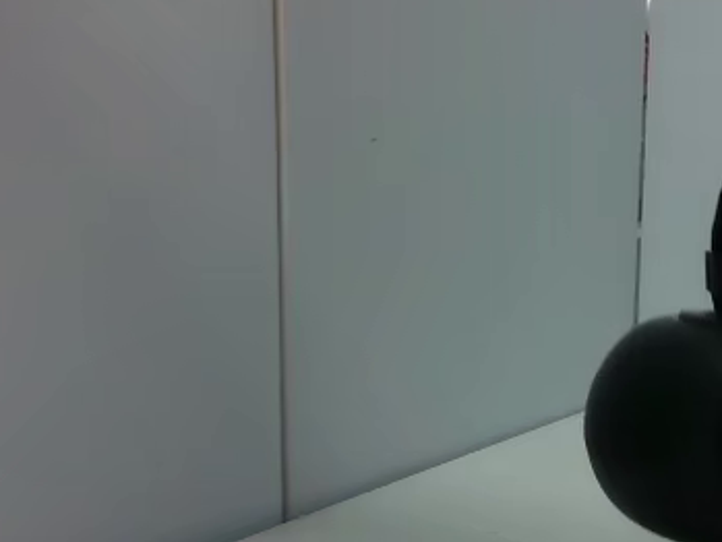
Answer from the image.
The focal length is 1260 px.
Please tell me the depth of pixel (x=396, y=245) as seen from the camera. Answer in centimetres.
Around 75.9cm.
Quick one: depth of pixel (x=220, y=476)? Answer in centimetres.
Approximately 66.8cm.
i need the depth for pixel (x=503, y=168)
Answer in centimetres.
83.6cm.
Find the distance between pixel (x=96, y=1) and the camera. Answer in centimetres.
I'd estimate 58.7cm.
